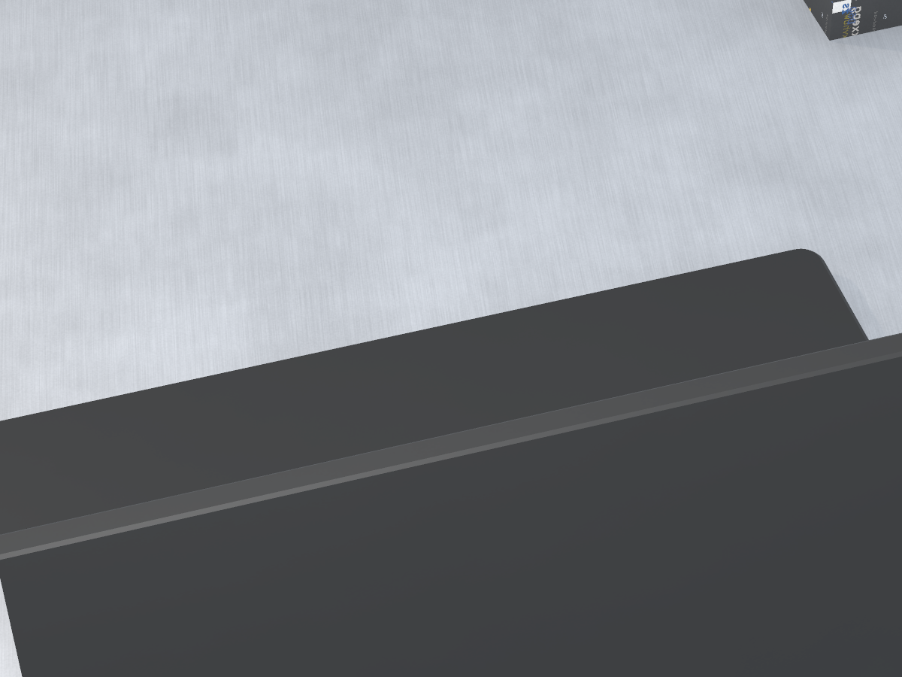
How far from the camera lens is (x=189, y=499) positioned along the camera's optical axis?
696mm

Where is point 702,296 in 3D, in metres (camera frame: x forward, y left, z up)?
(1.044, -0.100, 0.017)

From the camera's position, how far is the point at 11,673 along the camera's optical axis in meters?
0.93

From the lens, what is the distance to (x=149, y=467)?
3.236 ft

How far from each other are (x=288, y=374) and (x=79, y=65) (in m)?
0.23

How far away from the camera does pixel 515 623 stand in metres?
0.78

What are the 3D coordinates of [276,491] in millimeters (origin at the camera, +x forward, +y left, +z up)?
(698, 46, -41)

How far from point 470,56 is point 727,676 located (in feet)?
1.37

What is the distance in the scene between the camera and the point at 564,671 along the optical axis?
80.5cm

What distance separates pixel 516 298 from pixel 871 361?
13.70 inches

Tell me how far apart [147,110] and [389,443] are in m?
0.24

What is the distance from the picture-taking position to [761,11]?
119.1 centimetres

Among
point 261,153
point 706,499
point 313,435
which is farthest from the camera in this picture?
point 261,153

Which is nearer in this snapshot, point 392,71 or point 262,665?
point 262,665

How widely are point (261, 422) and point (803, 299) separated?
22.1 centimetres

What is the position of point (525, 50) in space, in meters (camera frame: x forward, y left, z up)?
(1.175, -0.033, 0.129)

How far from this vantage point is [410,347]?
3.372 feet

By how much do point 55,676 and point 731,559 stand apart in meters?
0.20

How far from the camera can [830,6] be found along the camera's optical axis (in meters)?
1.16

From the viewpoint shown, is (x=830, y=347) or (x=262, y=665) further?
(x=830, y=347)

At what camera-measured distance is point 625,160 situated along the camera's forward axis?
3.678 ft

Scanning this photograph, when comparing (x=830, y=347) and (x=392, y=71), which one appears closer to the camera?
(x=830, y=347)

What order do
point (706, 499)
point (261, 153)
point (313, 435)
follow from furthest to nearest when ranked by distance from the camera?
point (261, 153) > point (313, 435) > point (706, 499)
